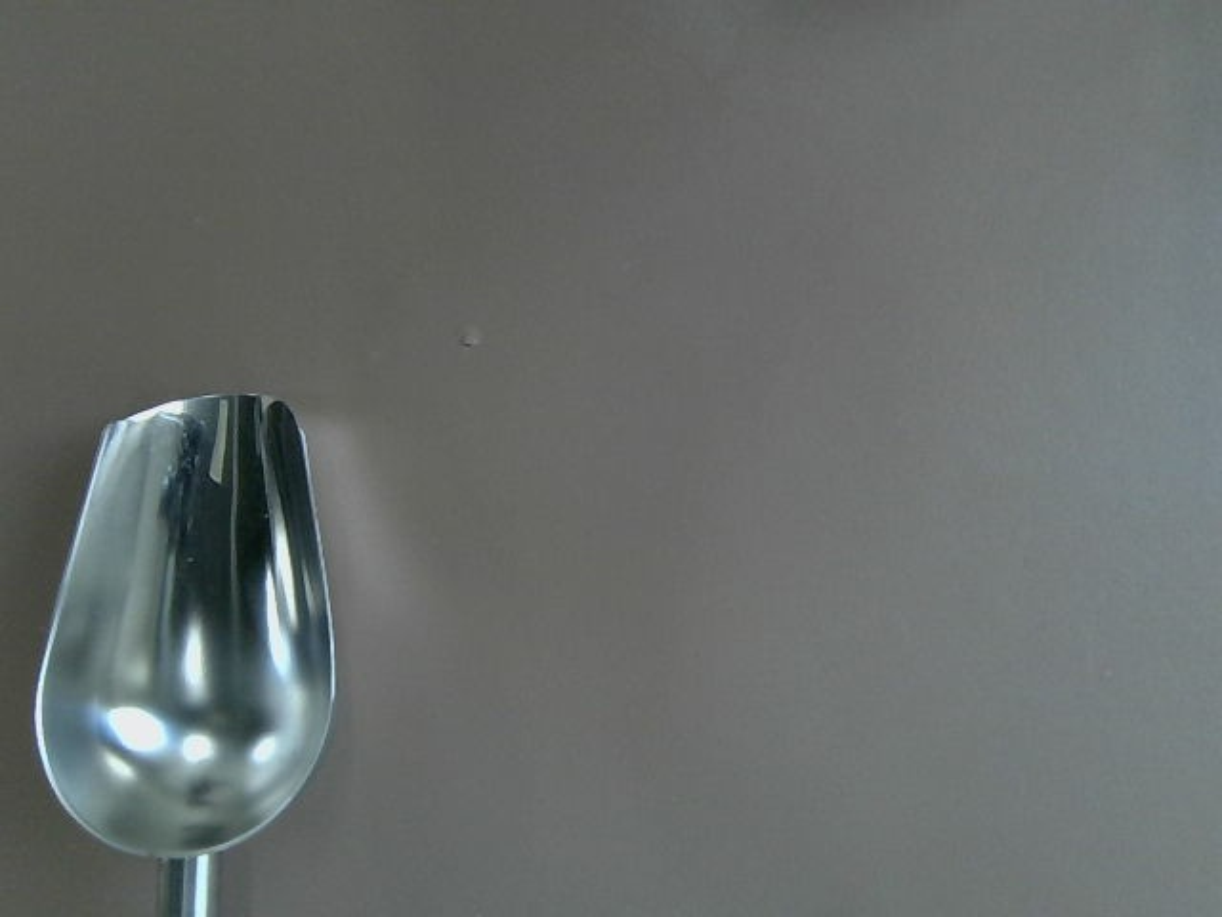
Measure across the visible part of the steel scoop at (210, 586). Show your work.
Actual span ≈ 16.3 cm
Edge pixels: (147, 854), (255, 397)
Span in pixels = √((255 − 147)² + (854 − 397)²) = 470 px
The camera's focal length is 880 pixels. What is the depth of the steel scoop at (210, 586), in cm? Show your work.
Distance from the camera = focal length × actual span ÷ span in pixels = 880 × 16.3 ÷ 470 = 30.5 cm
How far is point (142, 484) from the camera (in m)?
0.307
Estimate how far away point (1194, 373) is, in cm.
30.1
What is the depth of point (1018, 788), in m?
0.307
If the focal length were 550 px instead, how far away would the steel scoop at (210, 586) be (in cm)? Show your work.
Distance from the camera = focal length × actual span ÷ span in pixels = 550 × 16.3 ÷ 470 = 19.1 cm
